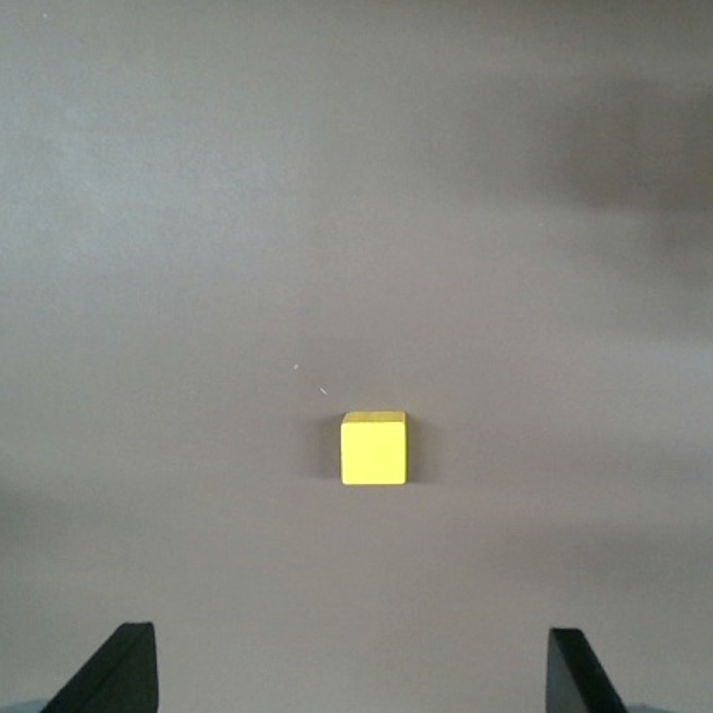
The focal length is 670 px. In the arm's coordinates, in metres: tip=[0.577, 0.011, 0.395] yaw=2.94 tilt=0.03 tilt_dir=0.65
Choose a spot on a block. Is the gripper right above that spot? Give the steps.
Block: pixel (374, 450)
Going straight down, the gripper lands at: (393, 410)
Error right in the image: about -0.013 m
Error up in the image: about -0.025 m
Image right, in the arm's axes = (cos(yaw), sin(yaw)) = (cos(2.94), sin(2.94)) = (-0.980, 0.200)
Image up, in the arm's axes = (-sin(yaw), cos(yaw)) = (-0.200, -0.980)
Move = error right * image right + error up * image up = -0.013 * (-0.980, 0.200) + (-0.025) * (-0.200, -0.980) = (0.018, 0.022) m
New position = tip + move = (0.577, 0.011) + (0.018, 0.022) = (0.595, 0.033) m
Distance to move = sqrt(0.018^2 + 0.022^2) = 0.028 m
Lined up (within 0.02 m)? 0.028 >= 0.02, so no
